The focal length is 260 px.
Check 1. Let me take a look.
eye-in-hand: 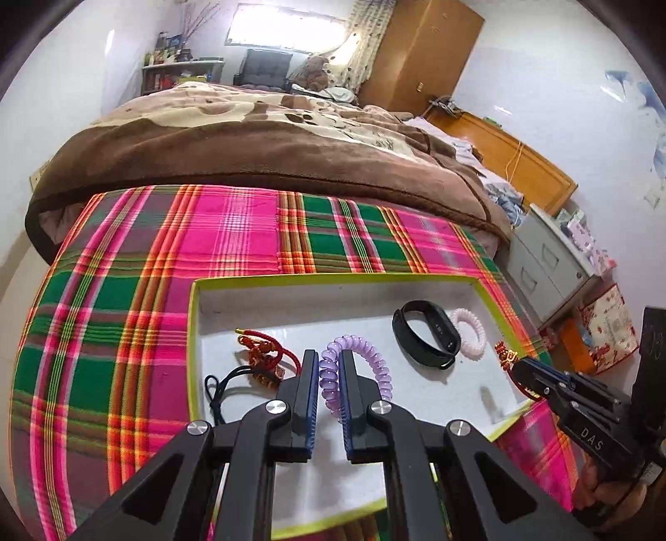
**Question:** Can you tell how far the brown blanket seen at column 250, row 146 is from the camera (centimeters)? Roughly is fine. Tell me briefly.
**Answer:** Approximately 54 centimetres.

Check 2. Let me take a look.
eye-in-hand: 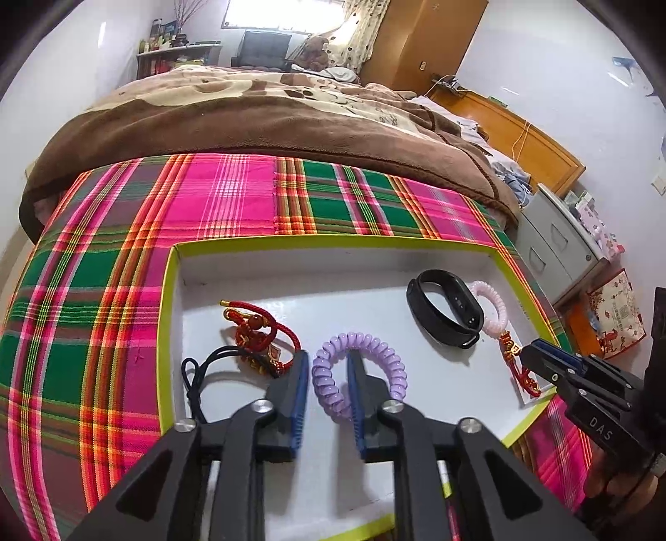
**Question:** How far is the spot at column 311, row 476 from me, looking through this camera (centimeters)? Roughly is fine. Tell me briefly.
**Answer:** It's about 10 centimetres away.

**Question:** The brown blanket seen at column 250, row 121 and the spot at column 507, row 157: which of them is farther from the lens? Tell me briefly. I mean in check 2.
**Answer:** The farther one is the spot at column 507, row 157.

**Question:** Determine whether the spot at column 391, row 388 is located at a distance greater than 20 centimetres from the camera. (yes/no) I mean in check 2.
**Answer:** No.

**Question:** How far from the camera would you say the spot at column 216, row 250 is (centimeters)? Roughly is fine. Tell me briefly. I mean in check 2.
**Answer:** The depth is 13 centimetres.

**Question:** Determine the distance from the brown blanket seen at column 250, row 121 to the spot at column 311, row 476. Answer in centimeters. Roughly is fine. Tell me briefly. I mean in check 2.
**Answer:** The distance is about 64 centimetres.

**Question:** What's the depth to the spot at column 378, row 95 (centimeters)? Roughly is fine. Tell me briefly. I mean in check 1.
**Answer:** 181 centimetres or so.

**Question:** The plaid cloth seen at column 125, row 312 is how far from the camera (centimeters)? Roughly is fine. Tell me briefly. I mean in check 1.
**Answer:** The plaid cloth seen at column 125, row 312 sits about 15 centimetres away.

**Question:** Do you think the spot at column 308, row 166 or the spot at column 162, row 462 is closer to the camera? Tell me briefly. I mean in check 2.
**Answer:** The spot at column 162, row 462 is closest.

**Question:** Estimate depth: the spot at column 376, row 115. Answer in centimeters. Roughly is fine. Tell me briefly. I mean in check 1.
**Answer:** Depth: 113 centimetres.

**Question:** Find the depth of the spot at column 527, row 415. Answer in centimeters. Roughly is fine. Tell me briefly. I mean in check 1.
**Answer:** Close to 19 centimetres.

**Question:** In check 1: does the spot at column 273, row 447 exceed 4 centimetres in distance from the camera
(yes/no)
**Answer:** Yes.

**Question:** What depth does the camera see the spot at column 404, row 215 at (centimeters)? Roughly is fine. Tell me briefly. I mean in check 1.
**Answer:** 37 centimetres, roughly.

